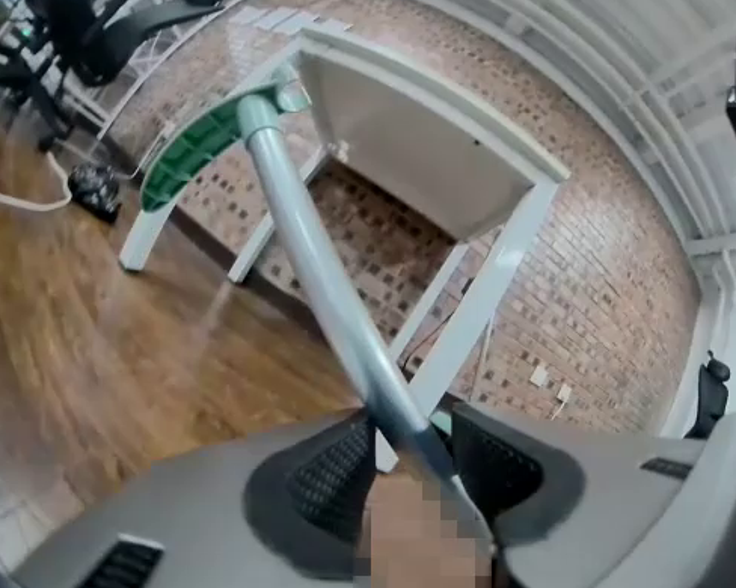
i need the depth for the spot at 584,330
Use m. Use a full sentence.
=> The estimated depth of the spot at 584,330 from the camera is 0.919m.
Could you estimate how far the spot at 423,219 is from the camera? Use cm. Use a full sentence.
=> In camera coordinates, the spot at 423,219 has a depth of 93.9cm.
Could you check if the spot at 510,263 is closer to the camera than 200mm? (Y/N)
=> N
